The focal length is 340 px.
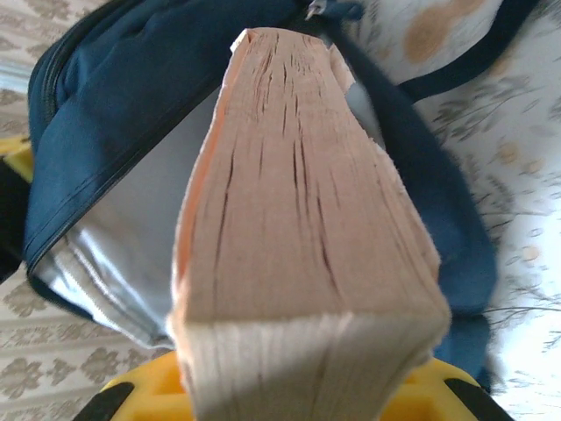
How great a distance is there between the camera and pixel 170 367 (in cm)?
6.7

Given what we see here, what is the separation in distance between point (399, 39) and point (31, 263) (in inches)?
12.96

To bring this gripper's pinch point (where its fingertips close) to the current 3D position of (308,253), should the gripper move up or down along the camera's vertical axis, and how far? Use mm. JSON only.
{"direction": "up", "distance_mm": 29}

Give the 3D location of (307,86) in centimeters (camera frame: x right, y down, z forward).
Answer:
(0.6, -3.3, 9.1)

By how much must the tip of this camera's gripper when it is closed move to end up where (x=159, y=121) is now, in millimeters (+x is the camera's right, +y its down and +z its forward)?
(-64, -80, 79)

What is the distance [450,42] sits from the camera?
268mm

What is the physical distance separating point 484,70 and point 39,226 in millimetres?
295

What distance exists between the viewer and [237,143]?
7.0 centimetres

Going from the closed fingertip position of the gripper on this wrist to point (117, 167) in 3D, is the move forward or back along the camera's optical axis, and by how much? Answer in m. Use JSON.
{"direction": "forward", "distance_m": 0.070}

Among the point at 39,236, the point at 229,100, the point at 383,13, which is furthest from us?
the point at 383,13

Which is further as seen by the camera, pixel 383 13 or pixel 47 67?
pixel 383 13

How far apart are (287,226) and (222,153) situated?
2.2cm

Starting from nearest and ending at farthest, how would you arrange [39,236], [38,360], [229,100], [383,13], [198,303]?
[198,303] < [229,100] < [39,236] < [383,13] < [38,360]

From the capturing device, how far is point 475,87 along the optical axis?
0.817 ft

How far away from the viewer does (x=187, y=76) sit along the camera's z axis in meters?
0.180

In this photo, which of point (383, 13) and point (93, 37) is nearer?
point (93, 37)

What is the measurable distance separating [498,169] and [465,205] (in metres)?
0.033

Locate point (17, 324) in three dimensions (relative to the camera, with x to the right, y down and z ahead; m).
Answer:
(-0.501, 0.214, 0.638)

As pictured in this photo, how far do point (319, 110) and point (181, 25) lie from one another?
0.472 ft

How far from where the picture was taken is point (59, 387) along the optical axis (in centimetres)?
65.0

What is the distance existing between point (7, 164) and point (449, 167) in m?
0.271

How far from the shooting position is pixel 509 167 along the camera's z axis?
226mm

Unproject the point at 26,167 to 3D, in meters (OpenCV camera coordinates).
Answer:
(-0.134, -0.022, 0.176)

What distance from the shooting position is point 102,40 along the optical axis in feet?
0.601

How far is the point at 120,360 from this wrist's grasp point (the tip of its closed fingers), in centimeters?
76.4

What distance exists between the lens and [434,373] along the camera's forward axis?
0.210ft

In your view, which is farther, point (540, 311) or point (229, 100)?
point (540, 311)
